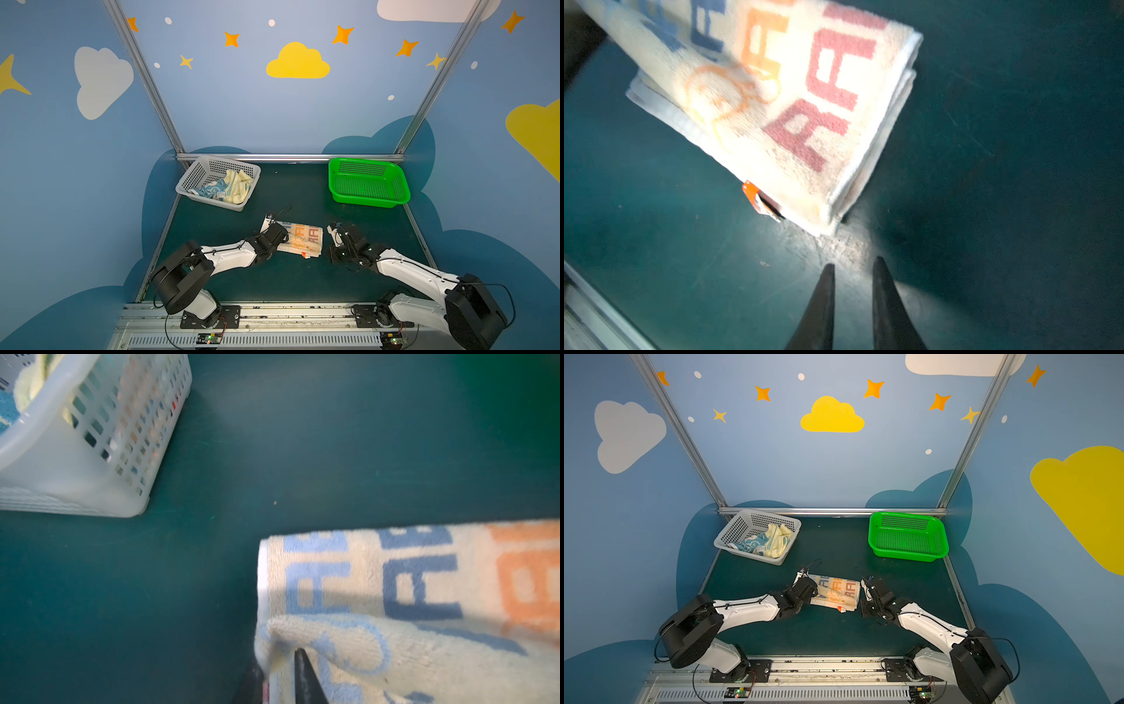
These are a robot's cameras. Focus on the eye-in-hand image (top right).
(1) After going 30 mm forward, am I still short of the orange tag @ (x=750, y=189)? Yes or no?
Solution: yes
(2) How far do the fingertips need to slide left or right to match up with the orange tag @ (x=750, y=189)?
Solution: My estimate is 61 mm left.
